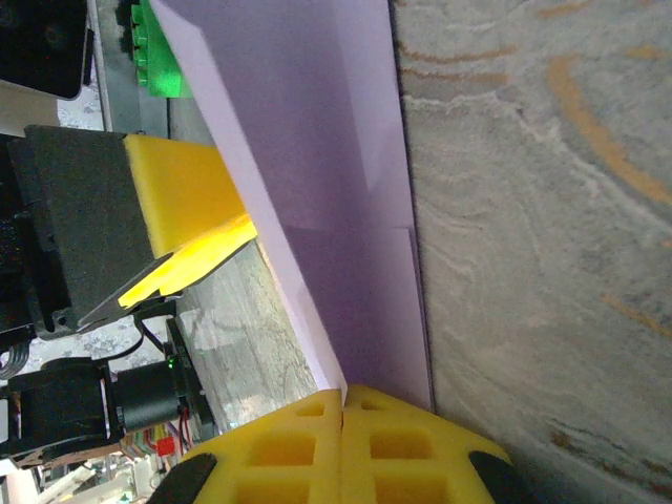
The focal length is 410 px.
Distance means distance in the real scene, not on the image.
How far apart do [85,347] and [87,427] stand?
366 mm

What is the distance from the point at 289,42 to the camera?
7.9 cm

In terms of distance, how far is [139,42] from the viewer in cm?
23.3

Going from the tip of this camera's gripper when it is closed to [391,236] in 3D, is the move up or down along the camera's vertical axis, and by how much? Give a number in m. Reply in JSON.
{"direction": "up", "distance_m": 0.038}

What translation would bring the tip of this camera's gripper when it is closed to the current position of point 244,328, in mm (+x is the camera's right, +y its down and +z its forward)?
(-47, 2, 110)

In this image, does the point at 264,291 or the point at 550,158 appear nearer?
the point at 550,158

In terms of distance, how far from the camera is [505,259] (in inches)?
2.40

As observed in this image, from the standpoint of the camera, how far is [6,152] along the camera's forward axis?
0.125 m

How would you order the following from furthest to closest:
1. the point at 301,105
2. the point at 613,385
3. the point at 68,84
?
the point at 68,84 → the point at 301,105 → the point at 613,385

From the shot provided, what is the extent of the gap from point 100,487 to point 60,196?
1383 millimetres

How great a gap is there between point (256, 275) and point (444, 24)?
0.129 metres

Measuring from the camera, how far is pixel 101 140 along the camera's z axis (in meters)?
0.112

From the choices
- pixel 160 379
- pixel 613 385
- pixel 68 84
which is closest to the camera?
pixel 613 385

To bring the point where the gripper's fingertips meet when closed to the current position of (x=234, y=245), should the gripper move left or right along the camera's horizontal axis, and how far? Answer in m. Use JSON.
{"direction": "left", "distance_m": 0.039}

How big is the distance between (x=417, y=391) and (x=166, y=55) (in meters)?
0.241

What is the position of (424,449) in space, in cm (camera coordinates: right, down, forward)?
(1.5, 3.4, 7.1)

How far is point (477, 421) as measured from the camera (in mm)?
71

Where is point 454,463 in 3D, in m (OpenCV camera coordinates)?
(0.017, 0.031, 0.061)

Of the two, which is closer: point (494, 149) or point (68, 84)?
point (494, 149)

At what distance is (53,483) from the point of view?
3.678 ft

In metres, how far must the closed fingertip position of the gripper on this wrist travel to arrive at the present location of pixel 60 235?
0.095

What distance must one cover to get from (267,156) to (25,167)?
3.55 inches

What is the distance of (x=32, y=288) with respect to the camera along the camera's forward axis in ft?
0.417

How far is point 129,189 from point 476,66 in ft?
0.309

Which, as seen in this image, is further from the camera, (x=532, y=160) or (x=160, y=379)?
(x=160, y=379)

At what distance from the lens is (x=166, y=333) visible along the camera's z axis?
19.86 inches

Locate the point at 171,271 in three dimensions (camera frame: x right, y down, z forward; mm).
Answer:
(-53, 6, 132)
